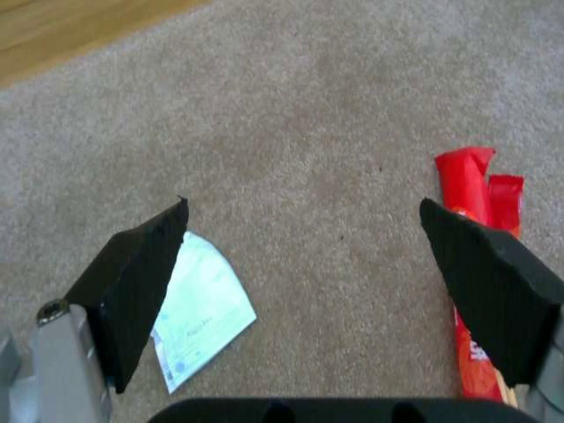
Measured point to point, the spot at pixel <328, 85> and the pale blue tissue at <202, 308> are 258 mm apart.
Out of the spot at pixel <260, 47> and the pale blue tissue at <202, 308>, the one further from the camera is the spot at pixel <260, 47>.
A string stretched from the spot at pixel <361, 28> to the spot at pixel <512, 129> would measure 217 mm.
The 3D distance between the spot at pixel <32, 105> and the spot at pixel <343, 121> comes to 456 mm.
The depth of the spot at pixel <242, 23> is 448 mm.
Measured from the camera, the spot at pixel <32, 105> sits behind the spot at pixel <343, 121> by 76 mm.
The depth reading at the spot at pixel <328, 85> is 372 mm.
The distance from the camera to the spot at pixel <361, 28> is 414 mm.
